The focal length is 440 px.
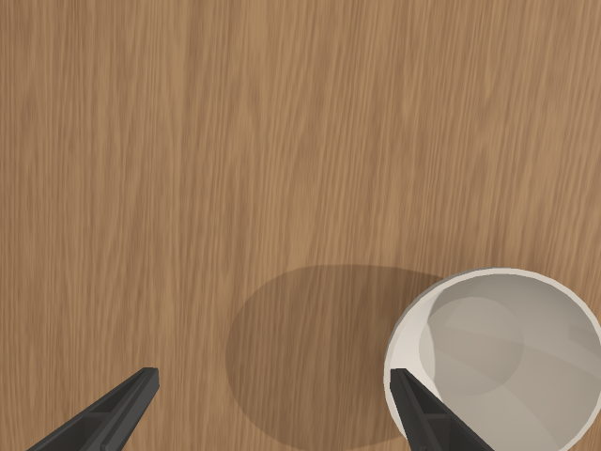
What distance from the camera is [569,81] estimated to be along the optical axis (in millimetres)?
249

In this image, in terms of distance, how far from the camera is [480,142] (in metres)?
0.26

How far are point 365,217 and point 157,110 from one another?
0.14 meters

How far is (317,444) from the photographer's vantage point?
28.8 cm

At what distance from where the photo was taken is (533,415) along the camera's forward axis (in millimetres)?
259

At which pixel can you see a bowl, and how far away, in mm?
(503,357), 271 mm

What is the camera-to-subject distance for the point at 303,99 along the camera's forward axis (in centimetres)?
25.5

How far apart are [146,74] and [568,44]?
0.24m

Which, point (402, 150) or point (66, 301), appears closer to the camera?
point (402, 150)

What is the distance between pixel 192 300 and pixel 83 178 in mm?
99

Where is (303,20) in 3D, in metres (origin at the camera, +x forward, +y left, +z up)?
(0.248, -0.002, 0.116)

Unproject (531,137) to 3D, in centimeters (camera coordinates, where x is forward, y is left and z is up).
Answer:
(25.4, -13.4, 5.1)

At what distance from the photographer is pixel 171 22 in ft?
0.82

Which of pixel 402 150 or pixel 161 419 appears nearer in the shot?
pixel 402 150

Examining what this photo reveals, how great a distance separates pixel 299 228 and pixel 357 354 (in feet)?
0.29

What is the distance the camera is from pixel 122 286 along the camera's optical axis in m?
0.28

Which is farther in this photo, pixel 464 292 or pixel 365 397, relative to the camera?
pixel 365 397

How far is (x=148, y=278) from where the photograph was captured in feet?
0.90
